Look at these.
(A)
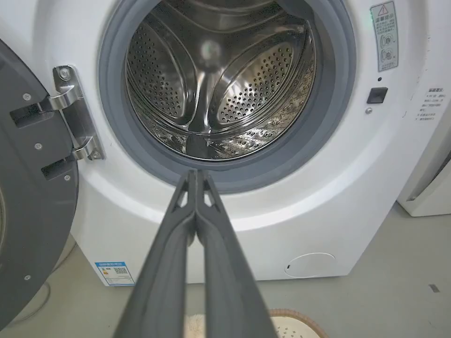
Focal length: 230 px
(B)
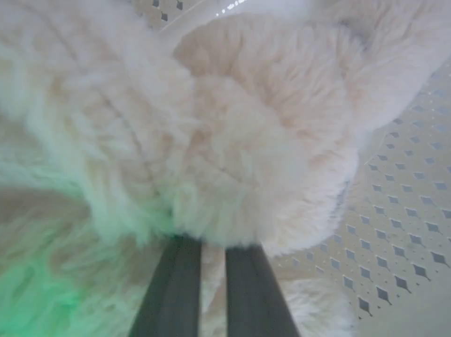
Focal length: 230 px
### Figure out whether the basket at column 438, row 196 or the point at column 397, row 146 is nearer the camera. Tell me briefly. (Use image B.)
Looks like the basket at column 438, row 196.

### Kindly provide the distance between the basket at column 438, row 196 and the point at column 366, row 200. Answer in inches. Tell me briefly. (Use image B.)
Looks like 1.8 inches.

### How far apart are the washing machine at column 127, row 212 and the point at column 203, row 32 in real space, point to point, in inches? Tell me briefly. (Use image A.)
~18.9 inches

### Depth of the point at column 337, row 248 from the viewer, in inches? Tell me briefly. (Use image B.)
6.9 inches, roughly.

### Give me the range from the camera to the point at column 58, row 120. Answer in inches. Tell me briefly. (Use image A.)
10.2 inches.

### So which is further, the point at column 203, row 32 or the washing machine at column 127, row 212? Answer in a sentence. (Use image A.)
The point at column 203, row 32 is the farther one.

